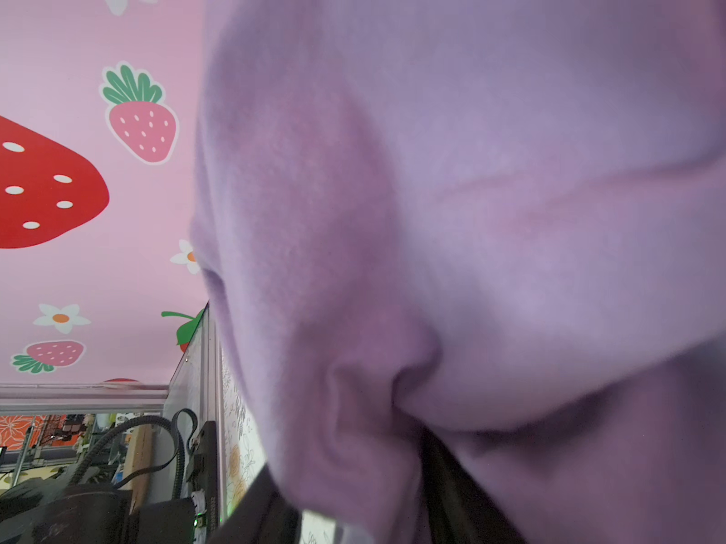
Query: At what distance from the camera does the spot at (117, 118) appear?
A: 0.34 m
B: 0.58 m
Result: A
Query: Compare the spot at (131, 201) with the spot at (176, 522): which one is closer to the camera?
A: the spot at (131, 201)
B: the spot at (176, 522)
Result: B
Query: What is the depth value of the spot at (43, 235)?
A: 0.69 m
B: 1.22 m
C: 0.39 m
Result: C
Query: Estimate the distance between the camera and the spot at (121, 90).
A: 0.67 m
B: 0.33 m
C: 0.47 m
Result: B
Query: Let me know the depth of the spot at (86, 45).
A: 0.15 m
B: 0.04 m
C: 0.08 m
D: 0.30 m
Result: D
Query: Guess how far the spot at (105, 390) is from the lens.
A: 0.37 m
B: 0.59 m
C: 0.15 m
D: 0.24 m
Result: B
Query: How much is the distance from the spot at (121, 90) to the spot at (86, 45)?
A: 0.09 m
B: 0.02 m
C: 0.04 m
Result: C
